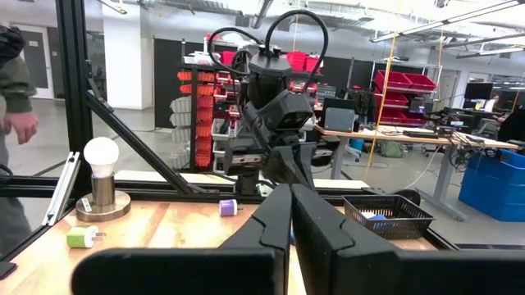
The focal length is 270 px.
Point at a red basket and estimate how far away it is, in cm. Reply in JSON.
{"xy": [422, 82], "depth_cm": 462.0}
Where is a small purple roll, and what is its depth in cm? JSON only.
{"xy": [226, 204], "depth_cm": 56.3}
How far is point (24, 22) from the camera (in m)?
4.093
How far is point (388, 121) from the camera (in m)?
4.563
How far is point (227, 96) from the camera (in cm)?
237.0
